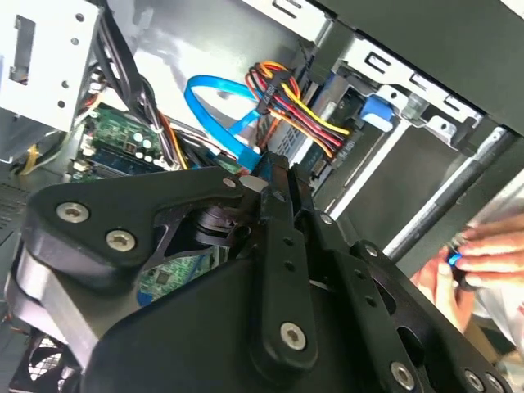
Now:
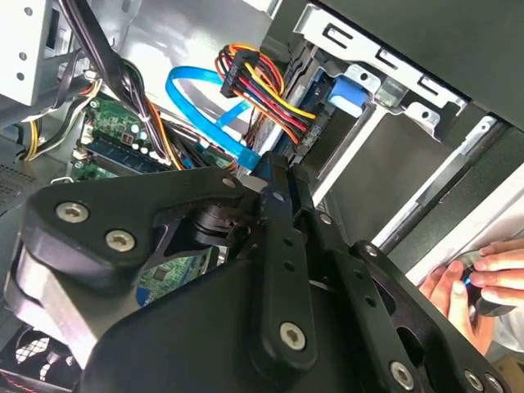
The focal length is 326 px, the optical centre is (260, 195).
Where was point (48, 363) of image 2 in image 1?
[62, 379]
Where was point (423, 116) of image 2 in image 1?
[442, 128]
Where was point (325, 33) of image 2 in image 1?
[366, 60]
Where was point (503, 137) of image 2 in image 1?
[513, 146]
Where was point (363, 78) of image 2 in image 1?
[392, 96]
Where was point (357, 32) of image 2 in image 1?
[395, 59]
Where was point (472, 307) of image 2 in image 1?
[455, 282]
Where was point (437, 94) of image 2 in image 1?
[459, 110]
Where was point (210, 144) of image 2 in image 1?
[222, 151]
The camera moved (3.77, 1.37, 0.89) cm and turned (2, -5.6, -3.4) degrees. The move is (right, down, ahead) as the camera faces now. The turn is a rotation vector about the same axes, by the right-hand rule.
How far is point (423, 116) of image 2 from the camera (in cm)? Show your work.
Match in image 1: (442, 128)
Lens distortion: small
Without the rotation = (442, 128) rotated by (-2, 5.6, 3.4) degrees = (489, 148)
Shift in x = 489 - 423 = 66 px
Pixels from centre = 489 - 260 = 229 px
Depth = (focal length * move right - pixels from centre * move ahead) / shift = (326 * 3.77 - 229 * 0.89) / 66 = (1229.02 - 203.81) / 66 = 1025.21 / 66 = 15.5 cm
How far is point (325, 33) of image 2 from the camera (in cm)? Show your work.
Match in image 1: (366, 60)
Lens distortion: small
Without the rotation = (366, 60) rotated by (-2, 5.6, 3.4) degrees = (409, 76)
Shift in x = 409 - 325 = 84 px
Pixels from centre = 409 - 260 = 149 px
Depth = (focal length * move right - pixels from centre * move ahead) / shift = (326 * 3.77 - 149 * 0.89) / 84 = (1229.02 - 132.61) / 84 = 1096.41 / 84 = 13.1 cm
